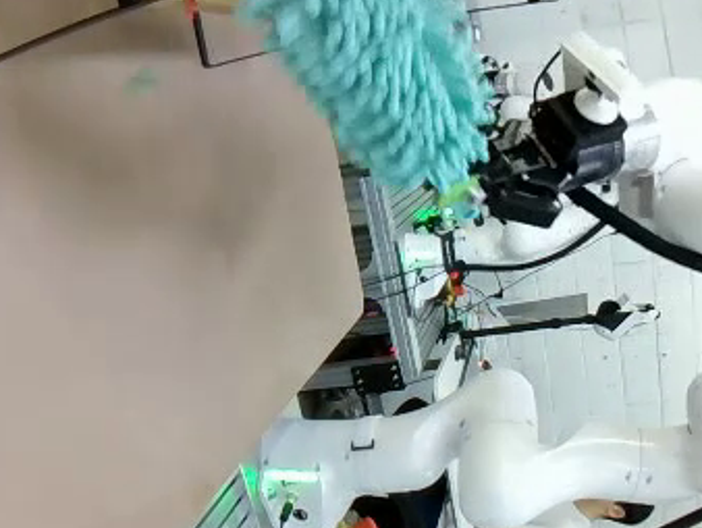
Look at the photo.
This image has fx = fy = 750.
From the camera's viewpoint, is the surface at <420, 275> closer in than the surface at <19, 300>? (Y/N)
N.
Find out if the surface at <48, 80> is farther than 70 centimetres from the camera
(Y/N)
N.
Estimate the camera's range to the surface at <570, 368>. Round it.
Approximately 352 centimetres.
depth of the surface at <322, 466>
Round it.
Approximately 101 centimetres.
